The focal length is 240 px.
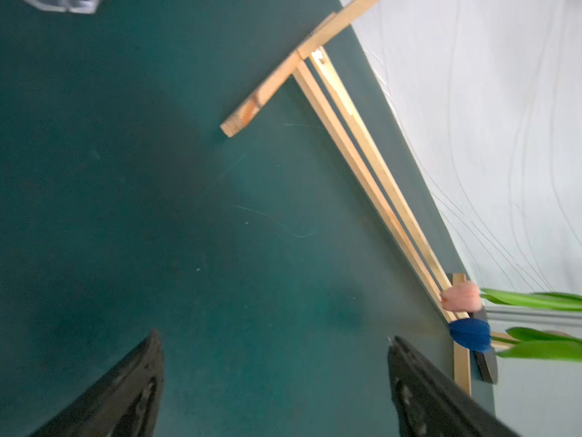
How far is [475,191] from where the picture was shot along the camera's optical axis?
1.926 ft

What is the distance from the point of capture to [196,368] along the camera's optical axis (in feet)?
0.509

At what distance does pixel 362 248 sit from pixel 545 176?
0.469 metres

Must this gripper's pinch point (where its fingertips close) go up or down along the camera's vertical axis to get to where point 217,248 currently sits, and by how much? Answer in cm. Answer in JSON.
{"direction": "up", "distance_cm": 2.7}

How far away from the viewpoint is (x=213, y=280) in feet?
0.564

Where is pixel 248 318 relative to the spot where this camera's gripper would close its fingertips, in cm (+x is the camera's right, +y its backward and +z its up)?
(-2.8, -9.1, -2.4)

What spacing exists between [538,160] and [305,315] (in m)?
0.570

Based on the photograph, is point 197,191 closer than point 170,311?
No

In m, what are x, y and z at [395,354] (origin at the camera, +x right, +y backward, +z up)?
(0.038, -0.094, -0.047)

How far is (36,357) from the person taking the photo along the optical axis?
106 mm

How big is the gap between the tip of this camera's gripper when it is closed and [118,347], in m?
0.095

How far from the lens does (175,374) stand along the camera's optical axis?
14.6cm

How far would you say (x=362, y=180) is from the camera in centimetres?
34.1

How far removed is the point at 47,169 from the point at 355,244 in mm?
290

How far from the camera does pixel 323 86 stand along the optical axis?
0.972 ft

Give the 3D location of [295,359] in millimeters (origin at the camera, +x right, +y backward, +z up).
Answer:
(3, -215, -114)

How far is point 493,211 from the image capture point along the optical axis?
0.603 metres

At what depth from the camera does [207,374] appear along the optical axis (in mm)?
159

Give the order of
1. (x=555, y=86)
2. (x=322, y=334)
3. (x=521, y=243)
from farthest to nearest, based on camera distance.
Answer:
1. (x=521, y=243)
2. (x=555, y=86)
3. (x=322, y=334)

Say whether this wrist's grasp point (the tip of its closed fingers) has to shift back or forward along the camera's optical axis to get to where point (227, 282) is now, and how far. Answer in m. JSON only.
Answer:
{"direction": "forward", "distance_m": 0.083}

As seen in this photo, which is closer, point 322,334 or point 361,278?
point 322,334

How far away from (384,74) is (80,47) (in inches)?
19.70

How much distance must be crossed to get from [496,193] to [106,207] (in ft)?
2.344

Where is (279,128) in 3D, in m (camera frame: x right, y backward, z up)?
(-0.012, -0.246, 0.086)

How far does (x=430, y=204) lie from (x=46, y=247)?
0.650 metres

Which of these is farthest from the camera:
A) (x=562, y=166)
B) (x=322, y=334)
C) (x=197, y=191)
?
(x=562, y=166)

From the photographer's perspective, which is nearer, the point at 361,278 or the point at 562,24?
the point at 361,278
